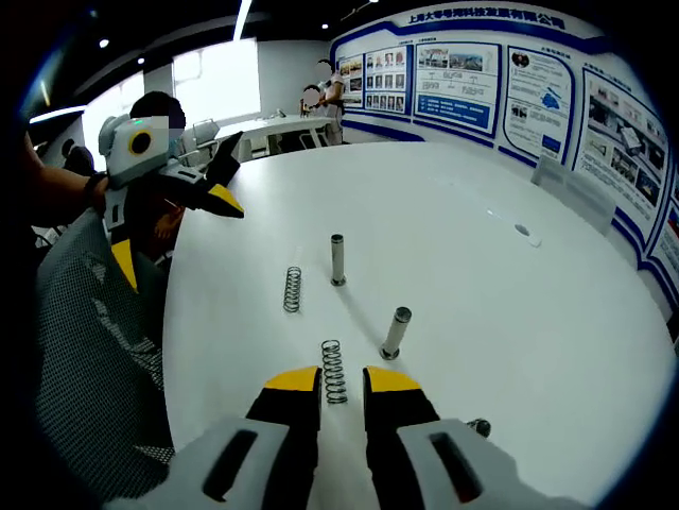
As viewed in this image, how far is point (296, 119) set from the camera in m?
2.04

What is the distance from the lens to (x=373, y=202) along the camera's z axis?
1.278ft

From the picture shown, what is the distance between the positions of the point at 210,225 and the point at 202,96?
175.66 inches

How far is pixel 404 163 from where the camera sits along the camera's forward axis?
1.974 feet

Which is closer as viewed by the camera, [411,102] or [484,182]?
[484,182]

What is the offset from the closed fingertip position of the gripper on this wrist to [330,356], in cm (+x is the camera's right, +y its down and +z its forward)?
(-1.5, 1.7, 5.1)

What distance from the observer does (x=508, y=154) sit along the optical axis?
4.957ft

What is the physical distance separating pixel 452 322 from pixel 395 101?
331.4cm

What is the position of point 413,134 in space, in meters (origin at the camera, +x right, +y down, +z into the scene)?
(0.925, -1.699, 2.516)

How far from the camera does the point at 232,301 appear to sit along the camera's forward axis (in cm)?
21.9

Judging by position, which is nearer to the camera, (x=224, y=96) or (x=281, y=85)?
(x=224, y=96)

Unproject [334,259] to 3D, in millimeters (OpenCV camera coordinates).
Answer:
(-8, -3, 217)

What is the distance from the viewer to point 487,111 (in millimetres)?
1467

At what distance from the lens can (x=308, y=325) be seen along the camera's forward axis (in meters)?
0.20

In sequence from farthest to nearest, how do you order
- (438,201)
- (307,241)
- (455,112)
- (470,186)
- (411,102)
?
(411,102)
(455,112)
(470,186)
(438,201)
(307,241)

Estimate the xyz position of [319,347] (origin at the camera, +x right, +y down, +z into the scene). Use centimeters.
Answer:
(-2.0, 7.4, 18.3)

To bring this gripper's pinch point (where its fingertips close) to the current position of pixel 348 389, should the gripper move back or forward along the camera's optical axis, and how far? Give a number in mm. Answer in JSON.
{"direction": "forward", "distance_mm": 29}

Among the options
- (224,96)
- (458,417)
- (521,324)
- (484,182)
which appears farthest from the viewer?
(224,96)

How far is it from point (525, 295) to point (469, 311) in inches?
4.15

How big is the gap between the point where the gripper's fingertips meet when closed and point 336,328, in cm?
7.3

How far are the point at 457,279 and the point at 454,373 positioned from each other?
12.1cm

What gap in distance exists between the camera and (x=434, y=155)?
72.0cm

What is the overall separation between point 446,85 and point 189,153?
304.7 centimetres

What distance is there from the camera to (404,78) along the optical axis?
2.11 metres

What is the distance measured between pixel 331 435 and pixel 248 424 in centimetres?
10.7

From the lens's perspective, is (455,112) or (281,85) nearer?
(455,112)

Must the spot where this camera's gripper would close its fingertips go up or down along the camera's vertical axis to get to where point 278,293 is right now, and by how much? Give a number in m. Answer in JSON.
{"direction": "up", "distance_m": 0.029}
